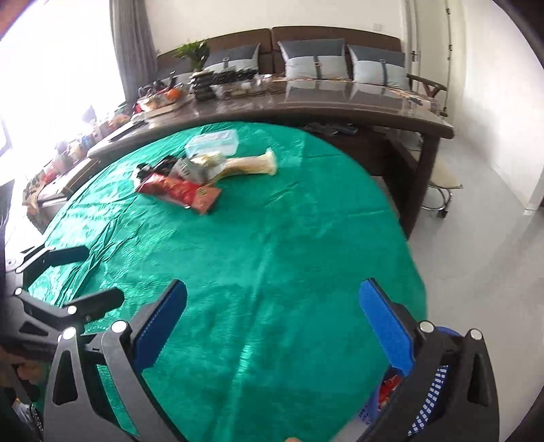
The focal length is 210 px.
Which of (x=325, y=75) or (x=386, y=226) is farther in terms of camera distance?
(x=325, y=75)

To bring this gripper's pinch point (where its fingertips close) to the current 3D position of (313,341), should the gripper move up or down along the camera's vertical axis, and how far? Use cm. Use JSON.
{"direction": "down", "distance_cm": 4.6}

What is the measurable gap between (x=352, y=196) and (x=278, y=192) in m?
0.091

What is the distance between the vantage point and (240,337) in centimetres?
13.7

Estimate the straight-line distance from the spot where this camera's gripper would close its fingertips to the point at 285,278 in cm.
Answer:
4.4

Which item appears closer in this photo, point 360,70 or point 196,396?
point 196,396

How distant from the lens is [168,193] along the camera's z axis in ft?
0.787

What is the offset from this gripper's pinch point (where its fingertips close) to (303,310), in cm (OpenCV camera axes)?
(2.4, 2.8, 2.0)

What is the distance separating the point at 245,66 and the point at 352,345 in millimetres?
2024

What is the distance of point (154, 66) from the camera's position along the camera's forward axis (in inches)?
61.30

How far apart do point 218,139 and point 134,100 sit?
2159 mm

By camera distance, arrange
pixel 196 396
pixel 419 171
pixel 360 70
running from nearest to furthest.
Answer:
pixel 196 396
pixel 419 171
pixel 360 70

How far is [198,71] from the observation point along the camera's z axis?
639 mm

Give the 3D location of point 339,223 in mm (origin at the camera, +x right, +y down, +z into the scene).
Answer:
(71, -2, 210)

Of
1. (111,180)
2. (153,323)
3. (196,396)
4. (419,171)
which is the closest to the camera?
(153,323)

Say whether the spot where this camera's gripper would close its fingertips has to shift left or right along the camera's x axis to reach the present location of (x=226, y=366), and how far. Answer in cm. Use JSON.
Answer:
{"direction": "left", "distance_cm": 3.3}

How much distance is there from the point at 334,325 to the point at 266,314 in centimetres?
5.2

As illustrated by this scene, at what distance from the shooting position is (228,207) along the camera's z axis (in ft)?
0.797

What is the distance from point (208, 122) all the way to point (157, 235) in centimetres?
39.1

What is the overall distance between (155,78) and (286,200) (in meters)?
2.416

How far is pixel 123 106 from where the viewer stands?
1.145 meters

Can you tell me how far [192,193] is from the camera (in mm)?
228

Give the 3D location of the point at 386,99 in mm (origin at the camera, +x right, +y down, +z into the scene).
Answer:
(417, -457, 571)

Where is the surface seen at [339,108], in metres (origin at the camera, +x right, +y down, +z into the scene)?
(0.168, -0.287, 0.439)

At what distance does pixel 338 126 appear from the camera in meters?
0.832

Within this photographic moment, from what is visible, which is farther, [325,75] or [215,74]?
[325,75]

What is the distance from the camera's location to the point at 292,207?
0.768ft
